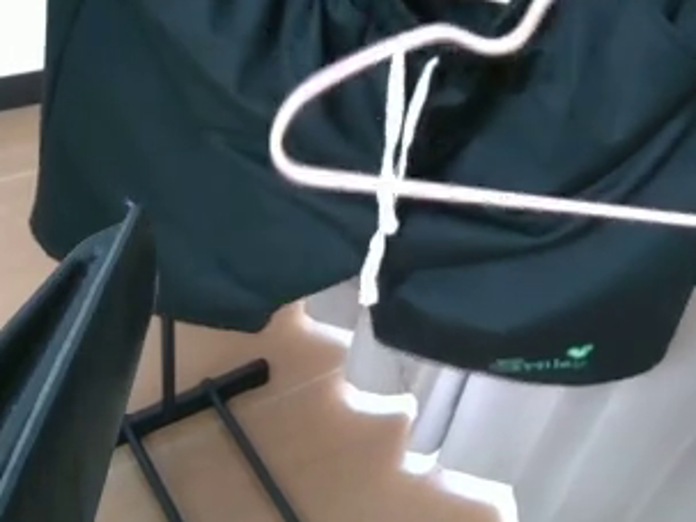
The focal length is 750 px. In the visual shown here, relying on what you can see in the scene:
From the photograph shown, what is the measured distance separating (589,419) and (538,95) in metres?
0.690

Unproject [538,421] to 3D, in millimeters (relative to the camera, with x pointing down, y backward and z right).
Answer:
(264, -1198, 313)

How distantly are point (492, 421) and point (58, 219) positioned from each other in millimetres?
852

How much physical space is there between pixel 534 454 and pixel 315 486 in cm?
38.9

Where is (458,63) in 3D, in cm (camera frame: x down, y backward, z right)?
(-12.4, -46.6, 6.9)

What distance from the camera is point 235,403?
4.687 feet

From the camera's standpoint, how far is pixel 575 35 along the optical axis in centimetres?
47.9

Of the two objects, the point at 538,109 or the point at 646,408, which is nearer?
the point at 538,109

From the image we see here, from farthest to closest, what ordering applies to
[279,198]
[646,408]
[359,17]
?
[646,408] → [279,198] → [359,17]

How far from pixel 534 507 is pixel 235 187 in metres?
0.917

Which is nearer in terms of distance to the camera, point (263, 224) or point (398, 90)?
point (398, 90)

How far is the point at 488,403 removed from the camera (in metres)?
1.223

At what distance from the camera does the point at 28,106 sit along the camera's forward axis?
6.330 feet

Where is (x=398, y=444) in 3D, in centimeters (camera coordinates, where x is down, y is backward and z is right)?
(35.2, -140.9, 9.7)

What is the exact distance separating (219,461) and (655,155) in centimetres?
100.7

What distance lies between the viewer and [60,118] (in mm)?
559

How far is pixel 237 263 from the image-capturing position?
60.4cm

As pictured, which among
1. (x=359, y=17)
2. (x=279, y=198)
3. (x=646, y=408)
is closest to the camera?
(x=359, y=17)

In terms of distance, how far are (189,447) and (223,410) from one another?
0.089m

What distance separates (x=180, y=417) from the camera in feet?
4.527

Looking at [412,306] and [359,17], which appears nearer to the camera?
[359,17]

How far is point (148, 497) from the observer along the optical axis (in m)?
1.260

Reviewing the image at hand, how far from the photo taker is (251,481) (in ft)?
4.284
